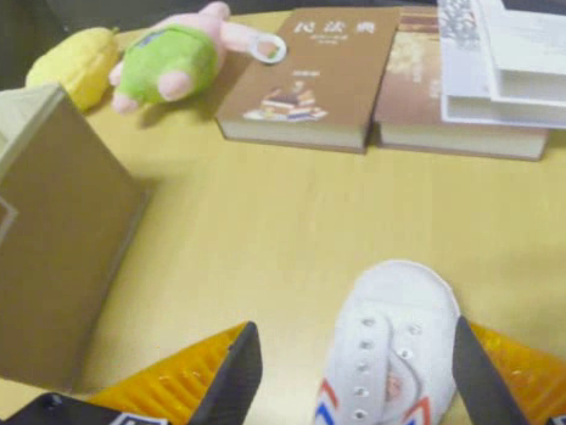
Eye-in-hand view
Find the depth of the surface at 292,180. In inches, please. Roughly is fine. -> It's 15 inches away.
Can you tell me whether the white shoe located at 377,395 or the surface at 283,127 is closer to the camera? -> I'd say the white shoe located at 377,395.
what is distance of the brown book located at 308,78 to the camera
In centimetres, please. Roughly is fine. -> About 42 centimetres.
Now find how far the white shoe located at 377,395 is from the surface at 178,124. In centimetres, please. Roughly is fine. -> 41 centimetres
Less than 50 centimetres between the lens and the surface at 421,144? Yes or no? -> Yes.
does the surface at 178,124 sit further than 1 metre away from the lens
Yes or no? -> No.
